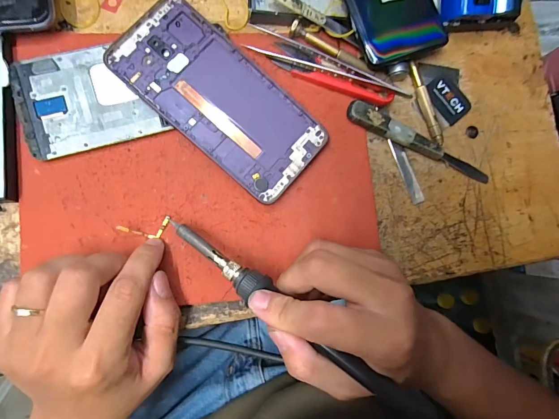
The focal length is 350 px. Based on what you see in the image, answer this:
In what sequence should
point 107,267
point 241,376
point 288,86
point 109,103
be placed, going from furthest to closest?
point 241,376, point 288,86, point 109,103, point 107,267

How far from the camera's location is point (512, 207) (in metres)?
0.294

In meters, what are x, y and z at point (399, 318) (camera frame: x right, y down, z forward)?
(0.066, 0.060, 0.190)

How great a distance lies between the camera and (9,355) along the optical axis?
0.192 m

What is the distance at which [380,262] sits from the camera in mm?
219

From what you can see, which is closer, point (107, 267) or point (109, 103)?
point (107, 267)

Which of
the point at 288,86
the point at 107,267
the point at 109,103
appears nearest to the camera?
the point at 107,267

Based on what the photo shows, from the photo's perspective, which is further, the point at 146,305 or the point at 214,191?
the point at 214,191

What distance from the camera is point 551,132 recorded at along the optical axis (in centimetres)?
30.1

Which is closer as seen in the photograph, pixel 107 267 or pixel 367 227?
pixel 107 267

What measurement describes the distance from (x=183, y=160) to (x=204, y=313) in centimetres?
11.3

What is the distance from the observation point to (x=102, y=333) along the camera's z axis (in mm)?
194

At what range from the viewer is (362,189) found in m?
0.272

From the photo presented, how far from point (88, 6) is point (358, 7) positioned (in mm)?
202

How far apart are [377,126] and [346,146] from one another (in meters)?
0.028

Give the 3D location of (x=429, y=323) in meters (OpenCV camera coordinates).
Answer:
(0.103, 0.079, 0.238)

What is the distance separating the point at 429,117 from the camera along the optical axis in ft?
0.930

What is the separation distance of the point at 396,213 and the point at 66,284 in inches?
9.17

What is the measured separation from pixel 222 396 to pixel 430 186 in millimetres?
297

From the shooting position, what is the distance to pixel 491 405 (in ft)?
0.806

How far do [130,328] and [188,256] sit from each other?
0.062 metres

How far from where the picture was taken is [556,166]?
0.988ft

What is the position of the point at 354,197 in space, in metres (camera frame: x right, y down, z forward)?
(0.059, -0.010, 0.270)
